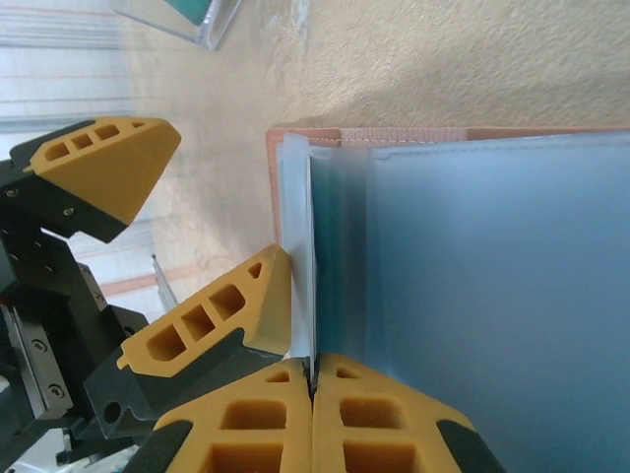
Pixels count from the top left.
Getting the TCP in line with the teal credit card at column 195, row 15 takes 5.8 cm to the left and 8.3 cm up.
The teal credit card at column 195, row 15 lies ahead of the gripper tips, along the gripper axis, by 13.9 cm.
